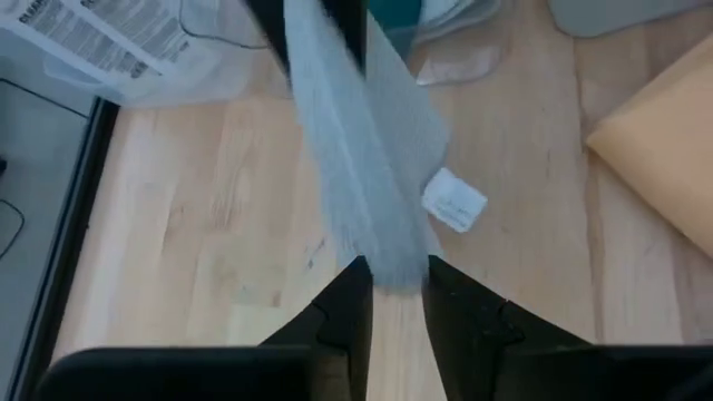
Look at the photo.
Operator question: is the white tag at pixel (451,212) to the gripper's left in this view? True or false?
false
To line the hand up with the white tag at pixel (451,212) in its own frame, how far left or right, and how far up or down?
0.061 m to the right and 0.046 m down
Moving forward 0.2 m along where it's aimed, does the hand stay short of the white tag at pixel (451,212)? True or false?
false
